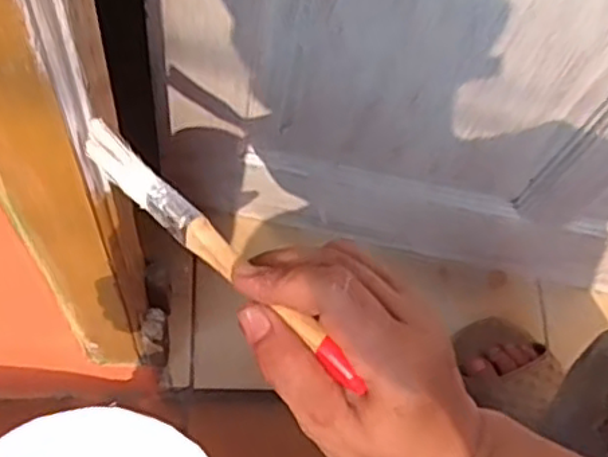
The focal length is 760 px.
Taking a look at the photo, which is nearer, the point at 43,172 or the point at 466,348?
the point at 43,172

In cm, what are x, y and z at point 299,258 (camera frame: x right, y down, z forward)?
(-0.2, 1.2, 31.2)

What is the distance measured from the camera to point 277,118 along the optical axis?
0.713 m

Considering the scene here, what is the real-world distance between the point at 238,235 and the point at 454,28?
426 millimetres

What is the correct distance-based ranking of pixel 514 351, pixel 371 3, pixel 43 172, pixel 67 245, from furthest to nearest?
1. pixel 514 351
2. pixel 371 3
3. pixel 67 245
4. pixel 43 172

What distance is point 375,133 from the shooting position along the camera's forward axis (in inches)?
27.97

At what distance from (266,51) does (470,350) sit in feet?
1.348

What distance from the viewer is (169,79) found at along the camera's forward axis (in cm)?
66.2

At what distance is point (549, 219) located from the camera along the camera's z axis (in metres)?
0.799

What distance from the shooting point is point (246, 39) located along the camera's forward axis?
23.90 inches

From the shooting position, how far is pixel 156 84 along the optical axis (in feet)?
2.210

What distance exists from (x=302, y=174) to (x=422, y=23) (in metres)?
0.256

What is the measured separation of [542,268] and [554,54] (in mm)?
375

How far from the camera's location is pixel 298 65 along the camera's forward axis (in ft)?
2.082

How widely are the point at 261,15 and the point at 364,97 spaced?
0.128 meters

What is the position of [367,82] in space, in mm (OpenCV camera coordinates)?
(51, -120, 644)

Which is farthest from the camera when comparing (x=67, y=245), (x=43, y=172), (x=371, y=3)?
(x=371, y=3)

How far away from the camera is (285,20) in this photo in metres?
0.583

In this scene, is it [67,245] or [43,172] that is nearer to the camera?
[43,172]

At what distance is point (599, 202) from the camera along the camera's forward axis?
2.496ft

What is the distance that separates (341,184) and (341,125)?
9.7cm

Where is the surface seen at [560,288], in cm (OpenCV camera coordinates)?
(29.4, 7.0, 91.5)

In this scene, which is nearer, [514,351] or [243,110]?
[243,110]
